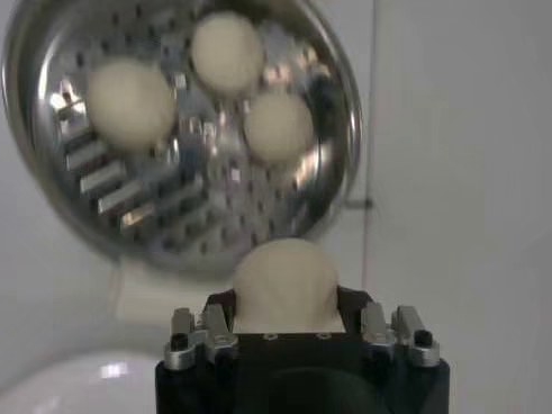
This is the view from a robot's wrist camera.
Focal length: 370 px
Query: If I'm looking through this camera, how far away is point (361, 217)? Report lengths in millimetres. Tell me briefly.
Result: The camera's distance to point (361, 217) comes out to 615 mm.
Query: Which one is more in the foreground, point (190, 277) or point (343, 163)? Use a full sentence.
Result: Point (190, 277) and point (343, 163) differ in depth, and the closer of them is point (190, 277).
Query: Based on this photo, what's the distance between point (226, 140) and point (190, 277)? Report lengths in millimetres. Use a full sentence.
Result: The segment joining point (226, 140) and point (190, 277) has a length of 153 mm.
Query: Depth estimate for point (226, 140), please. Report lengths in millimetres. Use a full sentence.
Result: Seen from the camera, point (226, 140) lies at a depth of 379 mm.
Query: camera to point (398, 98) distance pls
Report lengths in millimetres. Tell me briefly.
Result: The scene depth at point (398, 98) is 619 mm.
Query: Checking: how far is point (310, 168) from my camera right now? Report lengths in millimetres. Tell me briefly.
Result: The camera's distance to point (310, 168) comes out to 399 mm.
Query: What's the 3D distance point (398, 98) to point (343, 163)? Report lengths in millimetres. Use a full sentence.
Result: A straight line from point (398, 98) to point (343, 163) would be 320 mm long.
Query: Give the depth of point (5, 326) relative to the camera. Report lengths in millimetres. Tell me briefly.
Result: Point (5, 326) is at a depth of 401 mm.
